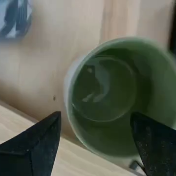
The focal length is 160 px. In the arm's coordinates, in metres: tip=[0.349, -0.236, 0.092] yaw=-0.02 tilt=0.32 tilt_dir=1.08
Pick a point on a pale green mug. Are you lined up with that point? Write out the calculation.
Pale green mug: pixel (111, 97)
Spot straight below the gripper: (77, 99)
Offset right in the picture ≈ 0.043 m
Offset up in the picture ≈ 0.002 m
Picture right, in the arm's axes = (cos(yaw), sin(yaw)) = (cos(-0.02), sin(-0.02)) = (1.000, -0.020)
Picture up, in the arm's axes = (-sin(yaw), cos(yaw)) = (0.020, 1.000)
Move = offset right × picture right + offset up × picture up = 0.043 × (1.000, -0.020) + 0.002 × (0.020, 1.000) = (0.043, 0.001) m
Target = tip + move = (0.349, -0.236) + (0.043, 0.001) = (0.392, -0.235) m
Length of the move = √(0.043² + 0.001²) = 0.043 m
Lined up (within 0.02 m)? 0.043 ≥ 0.02, so no
